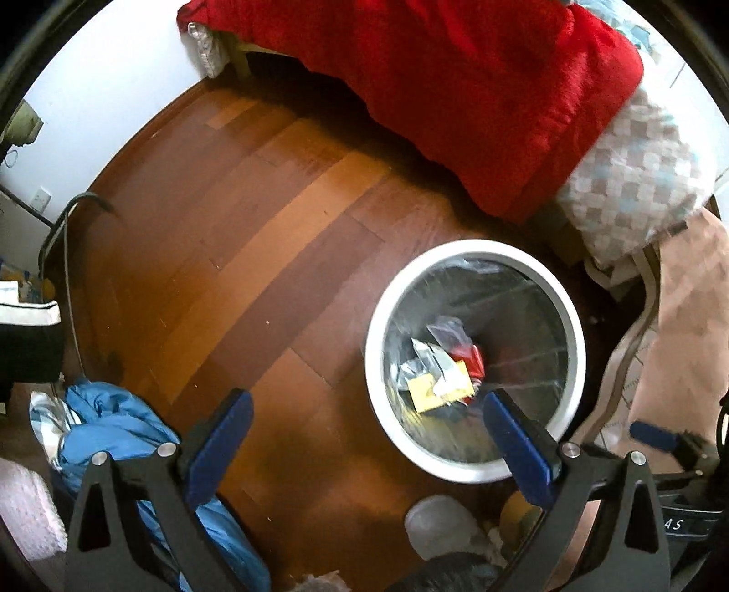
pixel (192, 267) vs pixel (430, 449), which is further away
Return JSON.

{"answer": "pixel (192, 267)"}

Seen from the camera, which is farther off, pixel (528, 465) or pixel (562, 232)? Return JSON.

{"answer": "pixel (562, 232)"}

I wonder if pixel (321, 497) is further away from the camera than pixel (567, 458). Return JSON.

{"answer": true}

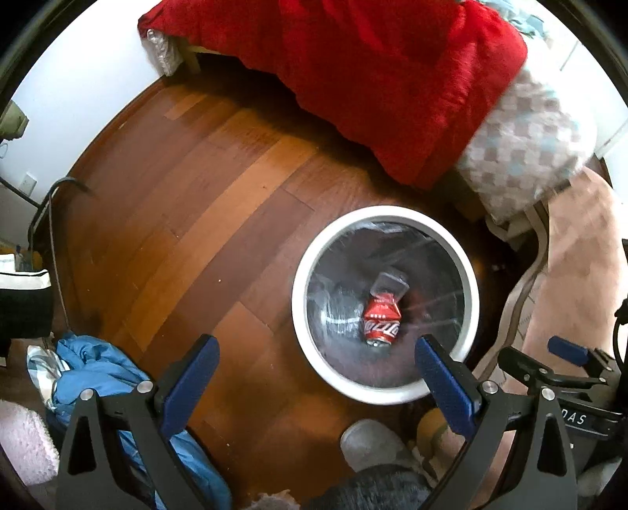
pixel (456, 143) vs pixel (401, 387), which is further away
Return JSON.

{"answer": "pixel (456, 143)"}

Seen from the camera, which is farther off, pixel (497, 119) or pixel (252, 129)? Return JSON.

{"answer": "pixel (252, 129)"}

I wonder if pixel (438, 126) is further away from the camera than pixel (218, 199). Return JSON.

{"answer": false}

